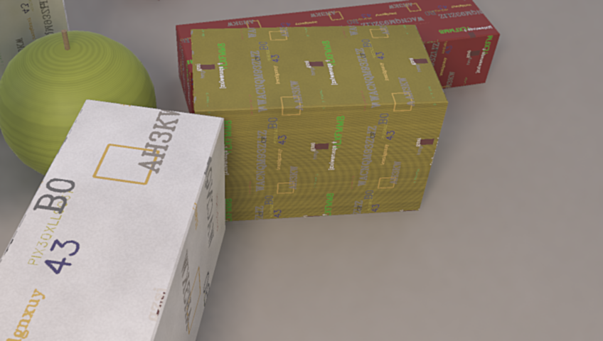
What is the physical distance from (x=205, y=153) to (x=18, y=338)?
4.07 inches

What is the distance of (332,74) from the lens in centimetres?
34.2

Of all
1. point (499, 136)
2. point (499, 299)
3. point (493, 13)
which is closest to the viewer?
point (499, 299)

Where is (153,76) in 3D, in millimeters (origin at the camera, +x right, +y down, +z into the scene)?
(-92, -59, 453)

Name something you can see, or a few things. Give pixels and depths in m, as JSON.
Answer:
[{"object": "box", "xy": [320, 117], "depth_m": 0.330}]

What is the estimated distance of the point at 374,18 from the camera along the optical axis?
44.5cm

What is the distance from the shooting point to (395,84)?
34.0 centimetres

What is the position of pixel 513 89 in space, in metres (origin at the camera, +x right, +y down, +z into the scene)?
(0.137, -0.052, 0.468)

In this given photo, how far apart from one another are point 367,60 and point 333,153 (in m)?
0.048

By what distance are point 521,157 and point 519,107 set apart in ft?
0.152

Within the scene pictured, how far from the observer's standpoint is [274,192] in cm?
36.1

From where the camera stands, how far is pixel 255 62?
1.130ft

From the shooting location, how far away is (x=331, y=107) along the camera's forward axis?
32.7cm

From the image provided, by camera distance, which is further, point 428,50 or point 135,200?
point 428,50

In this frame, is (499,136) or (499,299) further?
(499,136)

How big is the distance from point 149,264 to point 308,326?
0.102 meters

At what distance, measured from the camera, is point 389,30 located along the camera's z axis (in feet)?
1.217

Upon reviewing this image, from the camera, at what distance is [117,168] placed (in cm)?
28.9
